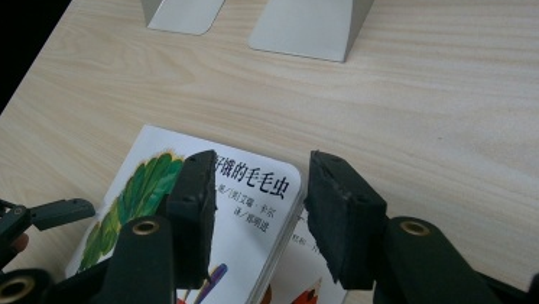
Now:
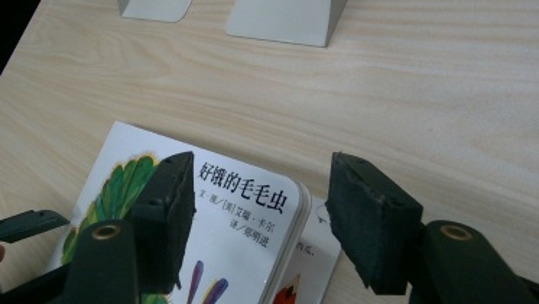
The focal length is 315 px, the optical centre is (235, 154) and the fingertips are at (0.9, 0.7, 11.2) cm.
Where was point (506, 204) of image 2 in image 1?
[508, 204]
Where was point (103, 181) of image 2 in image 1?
[127, 178]
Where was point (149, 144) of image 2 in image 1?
[171, 142]
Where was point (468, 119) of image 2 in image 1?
[474, 129]
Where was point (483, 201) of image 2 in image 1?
[488, 202]
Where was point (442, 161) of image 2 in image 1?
[451, 166]
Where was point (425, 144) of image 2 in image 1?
[435, 150]
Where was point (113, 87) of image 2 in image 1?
[138, 92]
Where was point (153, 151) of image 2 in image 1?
[173, 148]
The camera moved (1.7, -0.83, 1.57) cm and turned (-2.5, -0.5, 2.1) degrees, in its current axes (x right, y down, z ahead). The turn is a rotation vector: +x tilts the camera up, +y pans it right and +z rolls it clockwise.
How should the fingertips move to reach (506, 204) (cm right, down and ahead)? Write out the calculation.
Same point in image 1: (508, 204)
Lens distortion: small
Corrected for the turn = (508, 204) rotated by (2.5, 0.5, -2.1) degrees = (513, 180)
Disparity in y = 180 - 204 = -24 px
Pixels from centre = 180 - 154 = 26 px
Depth = (focal length * move down - pixels from centre * move ahead) / disparity = (315 * (-0.83) - 26 * 1.57) / (-24) = (-261.45 - 40.82) / (-24) = -302.27 / (-24) = 12.6 cm
Right of the camera ~ 11.0 cm
Down from the camera ~ 2.0 cm
Offset = (right, down, depth) - fingertips = (11.0, 2.0, 12.6) - (0.9, 0.7, 11.2) = (10.1, 1.3, 1.4) cm
If I closed now, would that point be between the fingertips? no
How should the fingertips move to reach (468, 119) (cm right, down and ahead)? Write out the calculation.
Same point in image 1: (474, 129)
Lens distortion: small
Corrected for the turn = (474, 129) rotated by (2.5, 0.5, -2.1) degrees = (478, 106)
Disparity in y = 106 - 119 = -13 px
Pixels from centre = 106 - 154 = -48 px
Depth = (focal length * move down - pixels from centre * move ahead) / disparity = (315 * (-0.83) - (-48) * 1.57) / (-13) = (-261.45 - (-75.36)) / (-13) = -186.09 / (-13) = 14.3 cm
Right of the camera = (x - centre x) * depth / focal length = (468 - 235) * 14.3 / 315 = 10.6 cm
Down from the camera = (y - centre y) * depth / focal length = (119 - 154) * 14.3 / 315 = -1.6 cm
Offset = (right, down, depth) - fingertips = (10.6, -1.6, 14.3) - (0.9, 0.7, 11.2) = (9.7, -2.3, 3.1) cm
If I closed now, would that point be between the fingertips? no
